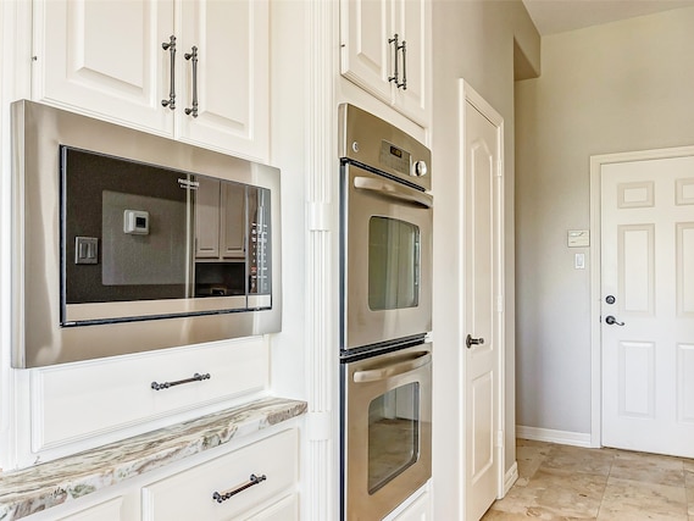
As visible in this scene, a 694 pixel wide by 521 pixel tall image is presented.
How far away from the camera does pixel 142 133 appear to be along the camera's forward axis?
1.08 m

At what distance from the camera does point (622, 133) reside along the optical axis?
162 inches

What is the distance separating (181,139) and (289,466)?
2.72ft

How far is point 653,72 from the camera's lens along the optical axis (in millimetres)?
4027

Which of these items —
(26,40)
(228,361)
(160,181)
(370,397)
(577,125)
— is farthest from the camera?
(577,125)

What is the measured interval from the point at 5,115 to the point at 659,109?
4.27m

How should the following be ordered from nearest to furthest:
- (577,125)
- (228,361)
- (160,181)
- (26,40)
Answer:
(26,40)
(160,181)
(228,361)
(577,125)

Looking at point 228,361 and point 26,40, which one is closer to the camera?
point 26,40

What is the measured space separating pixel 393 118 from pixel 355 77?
0.98 ft

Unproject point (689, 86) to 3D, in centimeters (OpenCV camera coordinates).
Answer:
(240, -122, 391)

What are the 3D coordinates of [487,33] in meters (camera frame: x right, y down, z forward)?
(0.76, -1.23, 3.01)

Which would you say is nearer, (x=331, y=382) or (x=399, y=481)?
(x=331, y=382)

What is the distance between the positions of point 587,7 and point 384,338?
11.0 ft

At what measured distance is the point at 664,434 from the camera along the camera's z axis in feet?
13.0

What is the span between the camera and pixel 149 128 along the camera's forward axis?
112 centimetres

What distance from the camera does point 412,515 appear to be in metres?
1.85

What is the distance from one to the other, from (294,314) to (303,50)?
689mm

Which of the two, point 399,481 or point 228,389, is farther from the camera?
point 399,481

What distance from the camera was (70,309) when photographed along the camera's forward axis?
94 centimetres

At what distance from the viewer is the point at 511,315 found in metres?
3.48

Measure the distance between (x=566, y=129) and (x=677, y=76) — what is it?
79cm

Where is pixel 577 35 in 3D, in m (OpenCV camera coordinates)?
(1.77, -1.72, 4.27)

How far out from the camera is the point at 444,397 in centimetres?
236
